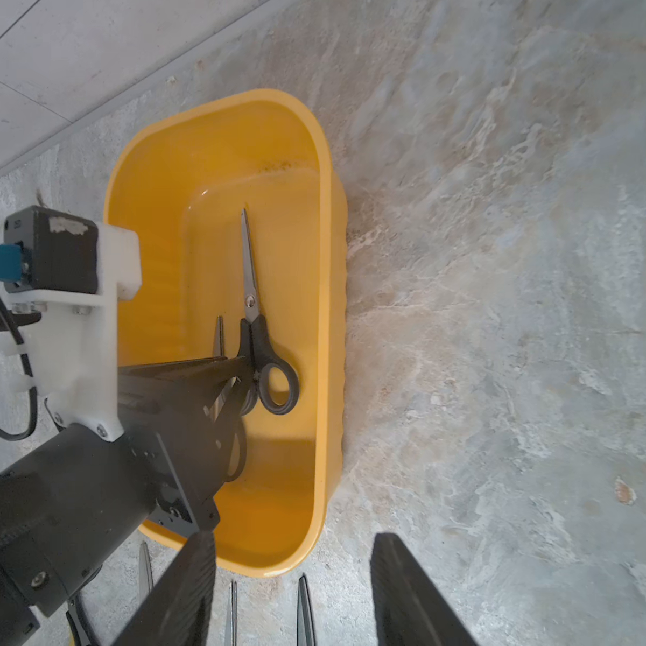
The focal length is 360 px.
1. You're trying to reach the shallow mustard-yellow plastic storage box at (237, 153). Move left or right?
left
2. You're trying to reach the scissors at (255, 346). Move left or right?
left
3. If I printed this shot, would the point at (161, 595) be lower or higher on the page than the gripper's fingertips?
lower
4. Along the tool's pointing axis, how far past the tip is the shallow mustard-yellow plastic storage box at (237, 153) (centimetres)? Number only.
21.6
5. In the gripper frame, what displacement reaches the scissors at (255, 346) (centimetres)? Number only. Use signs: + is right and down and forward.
[-2.8, 3.2, 17.0]
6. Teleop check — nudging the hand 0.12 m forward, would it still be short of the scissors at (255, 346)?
yes
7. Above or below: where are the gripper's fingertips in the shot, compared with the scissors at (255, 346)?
below
